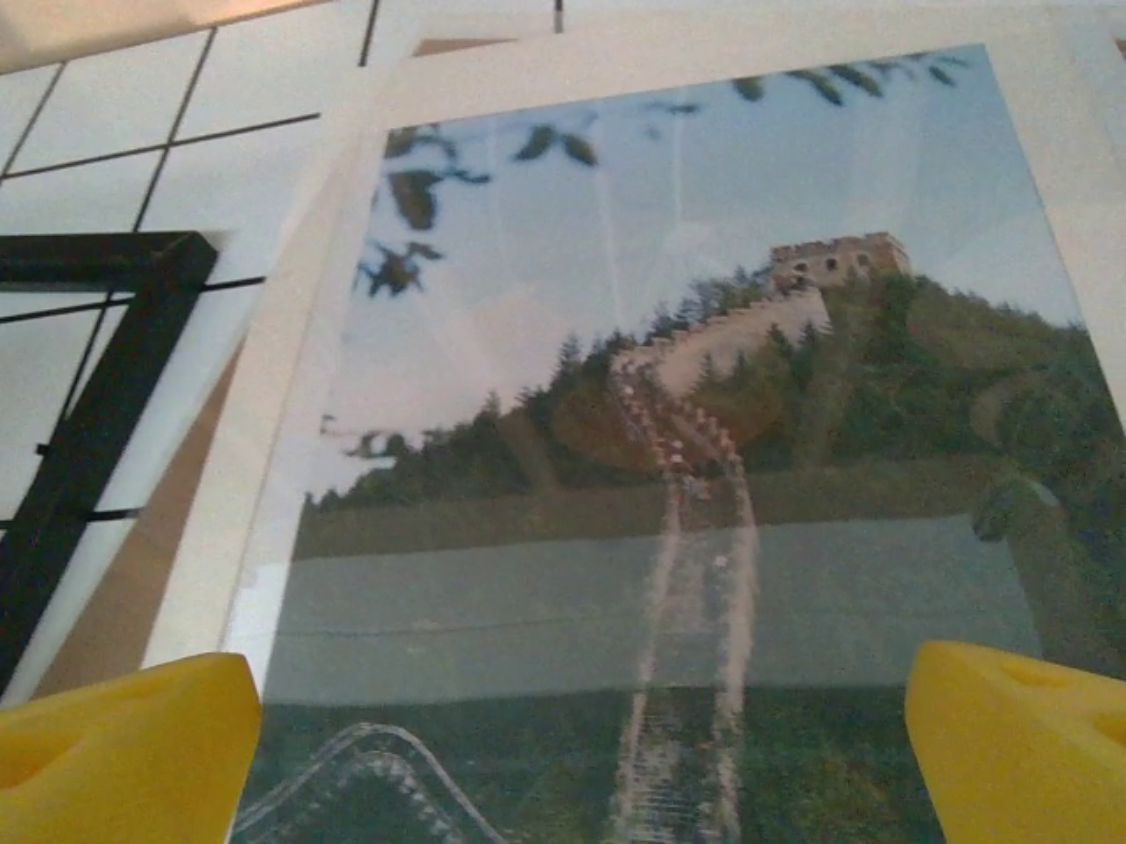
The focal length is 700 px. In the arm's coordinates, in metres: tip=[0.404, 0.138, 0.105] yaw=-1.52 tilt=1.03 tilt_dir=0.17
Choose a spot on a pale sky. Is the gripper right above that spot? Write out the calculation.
Pale sky: at (560, 247)
Going straight down, the gripper lands at: (653, 760)
Offset right in the picture ≈ -0.019 m
Offset up in the picture ≈ 0.171 m
Picture right, in the arm's axes = (cos(yaw), sin(yaw)) = (cos(-1.52), sin(-1.52)) = (0.051, -0.999)
Picture up, in the arm's axes = (-sin(yaw), cos(yaw)) = (0.999, 0.051)
Move = offset right × picture right + offset up × picture up = -0.019 × (0.051, -0.999) + 0.171 × (0.999, 0.051) = (0.170, 0.028) m
Goal = tip + move = (0.404, 0.138) + (0.170, 0.028) = (0.574, 0.166) m
Length of the move = √(0.170² + 0.028²) = 0.172 m
Lined up (within 0.02 m)? 0.172 ≥ 0.02, so no
